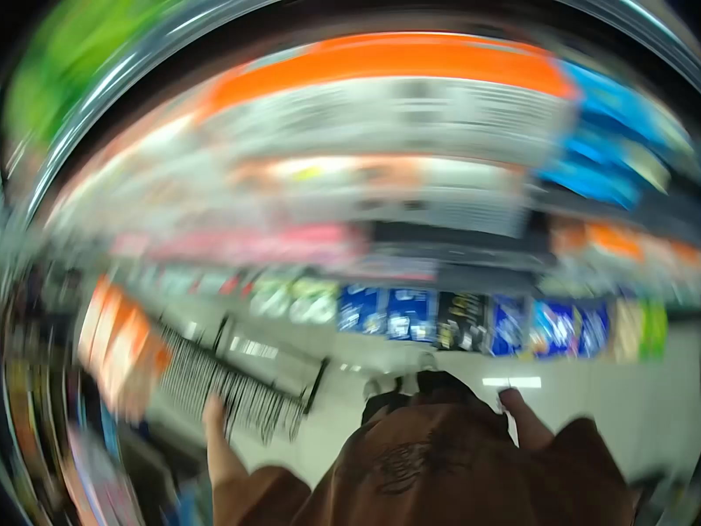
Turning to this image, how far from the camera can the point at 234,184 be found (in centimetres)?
28.3

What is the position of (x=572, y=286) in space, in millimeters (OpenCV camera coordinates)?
(694, 60, 631)

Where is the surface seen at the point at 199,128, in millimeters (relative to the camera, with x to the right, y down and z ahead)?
(-133, -121, 189)

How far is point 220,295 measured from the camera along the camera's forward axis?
1.617 m

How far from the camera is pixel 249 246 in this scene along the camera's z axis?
553 mm

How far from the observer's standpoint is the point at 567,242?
1.444 ft

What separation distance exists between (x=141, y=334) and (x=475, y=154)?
3.073ft

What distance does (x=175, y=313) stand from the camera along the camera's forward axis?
1.566 meters

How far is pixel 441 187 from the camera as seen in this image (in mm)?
244

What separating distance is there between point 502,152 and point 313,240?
0.379 meters

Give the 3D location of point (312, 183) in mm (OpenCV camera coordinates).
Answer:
(-41, -85, 276)

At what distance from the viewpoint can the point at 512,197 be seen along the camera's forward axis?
0.232 metres

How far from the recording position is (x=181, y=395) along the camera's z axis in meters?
0.835

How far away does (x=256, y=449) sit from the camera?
2.462 ft

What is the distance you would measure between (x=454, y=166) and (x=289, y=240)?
1.171ft
